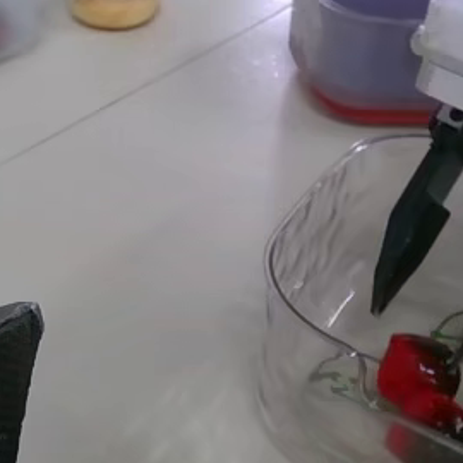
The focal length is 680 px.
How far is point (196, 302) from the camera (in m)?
0.306
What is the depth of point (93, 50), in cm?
52.4
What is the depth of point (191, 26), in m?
0.568
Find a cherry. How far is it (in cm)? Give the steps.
Position in the image: (417, 364)
Edges: (379, 370), (458, 370)
Apparent span = 458 - 379 = 79 px
Physical span ≈ 2.9 cm
Depth = focal length · physical span / apparent span = 680 · 2.9 / 79 = 25.0 cm
